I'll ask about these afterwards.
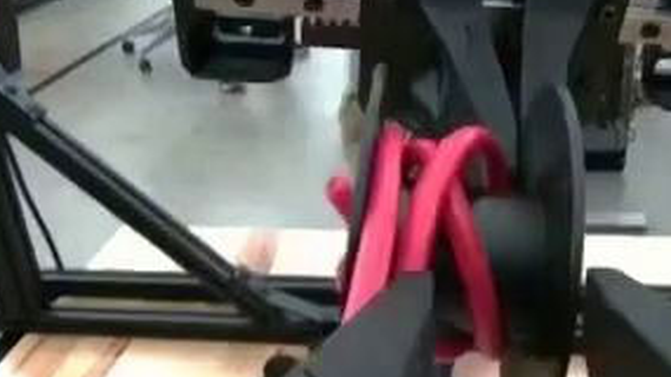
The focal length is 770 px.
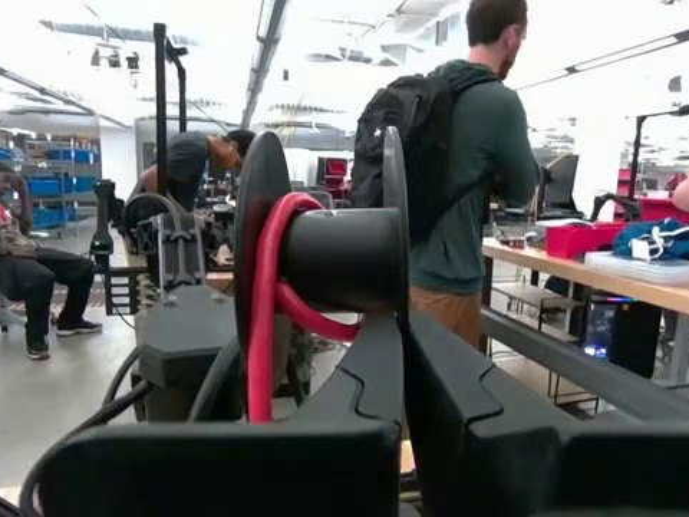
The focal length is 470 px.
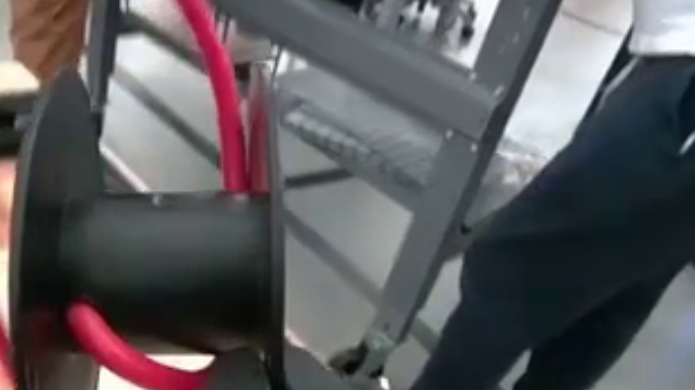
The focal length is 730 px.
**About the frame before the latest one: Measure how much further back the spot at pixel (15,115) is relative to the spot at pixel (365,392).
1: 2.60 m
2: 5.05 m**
2

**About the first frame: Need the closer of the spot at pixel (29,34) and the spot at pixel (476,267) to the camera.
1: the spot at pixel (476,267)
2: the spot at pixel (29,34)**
1

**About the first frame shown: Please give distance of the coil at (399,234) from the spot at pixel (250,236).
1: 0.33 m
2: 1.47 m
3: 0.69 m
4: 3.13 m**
3

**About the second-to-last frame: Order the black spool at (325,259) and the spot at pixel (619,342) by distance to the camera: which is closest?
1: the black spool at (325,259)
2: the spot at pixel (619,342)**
1

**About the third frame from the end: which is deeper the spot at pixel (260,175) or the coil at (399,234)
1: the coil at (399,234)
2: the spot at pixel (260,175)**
2

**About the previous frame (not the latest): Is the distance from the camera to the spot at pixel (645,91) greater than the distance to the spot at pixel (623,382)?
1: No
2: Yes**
2

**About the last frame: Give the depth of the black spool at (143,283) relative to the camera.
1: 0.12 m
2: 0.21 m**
1

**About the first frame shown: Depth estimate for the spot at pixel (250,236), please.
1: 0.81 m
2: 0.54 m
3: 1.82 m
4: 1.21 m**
1

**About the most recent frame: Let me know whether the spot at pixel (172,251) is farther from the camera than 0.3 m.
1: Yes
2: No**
2

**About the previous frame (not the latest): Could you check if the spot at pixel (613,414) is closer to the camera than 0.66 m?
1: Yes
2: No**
2

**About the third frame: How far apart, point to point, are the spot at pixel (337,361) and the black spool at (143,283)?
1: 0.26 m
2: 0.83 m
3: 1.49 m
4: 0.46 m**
3

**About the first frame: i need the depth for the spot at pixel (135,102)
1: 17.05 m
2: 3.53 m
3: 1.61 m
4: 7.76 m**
2

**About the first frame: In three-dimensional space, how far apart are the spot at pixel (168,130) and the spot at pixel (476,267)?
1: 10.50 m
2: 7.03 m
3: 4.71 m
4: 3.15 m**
4

